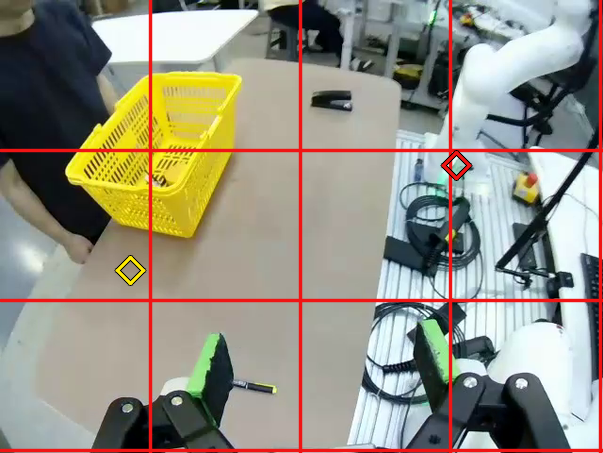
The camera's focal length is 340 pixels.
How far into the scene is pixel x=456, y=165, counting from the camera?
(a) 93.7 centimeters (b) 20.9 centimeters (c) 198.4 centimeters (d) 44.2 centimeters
a
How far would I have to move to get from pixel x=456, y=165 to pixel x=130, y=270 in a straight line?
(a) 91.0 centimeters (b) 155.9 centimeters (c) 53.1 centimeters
a
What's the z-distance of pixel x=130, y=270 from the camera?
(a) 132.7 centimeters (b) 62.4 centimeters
b
